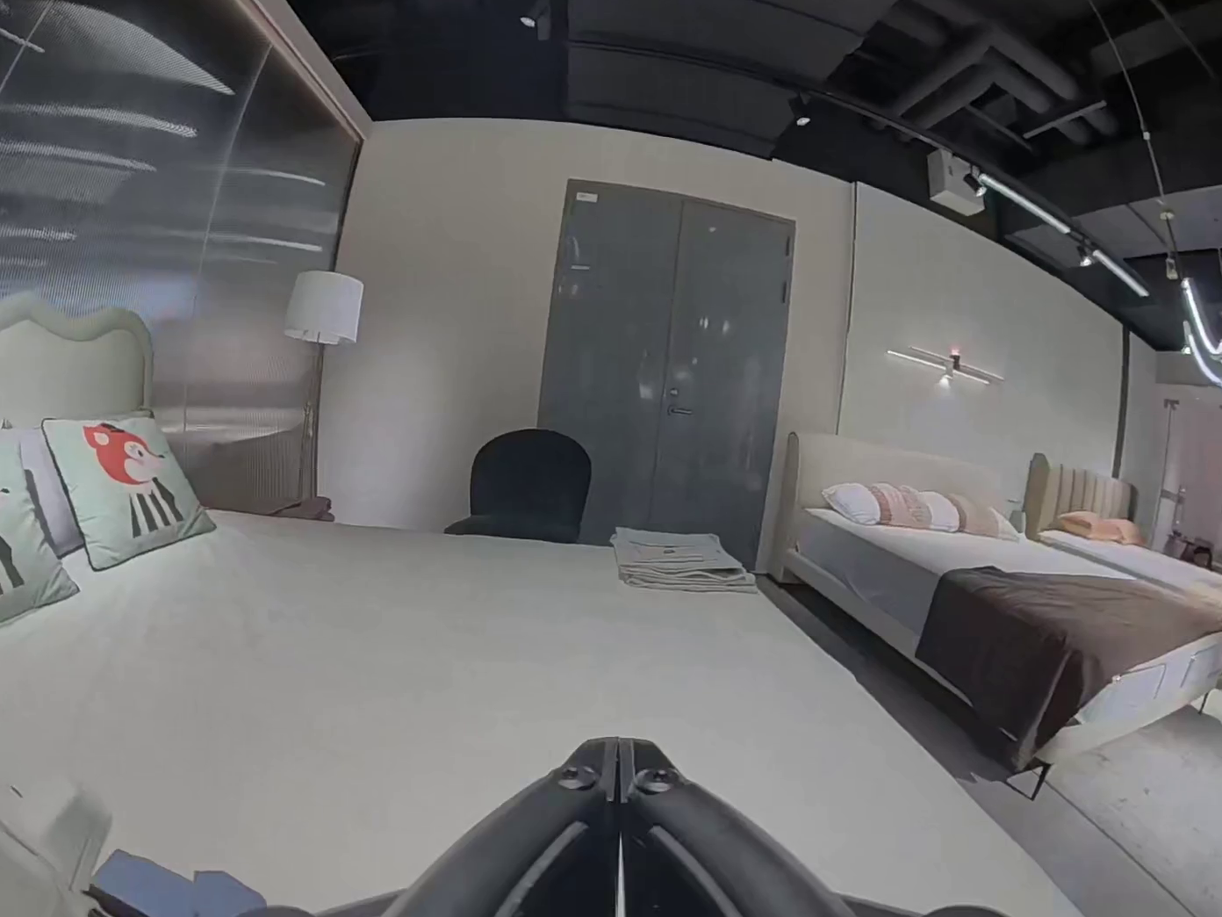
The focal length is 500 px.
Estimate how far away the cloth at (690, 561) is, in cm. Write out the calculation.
Real size: about 29.5 cm
Opposite edges: (615, 555), (741, 566)
Size in the image = sqrt((741 - 615)^2 + (566 - 555)^2) = 126 px
Distance = focal length * real size / size in the image = 500 * 29.5 / 126 = 117.1 cm
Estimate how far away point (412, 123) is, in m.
2.241
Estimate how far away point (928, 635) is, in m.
1.581
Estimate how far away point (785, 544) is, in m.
2.939
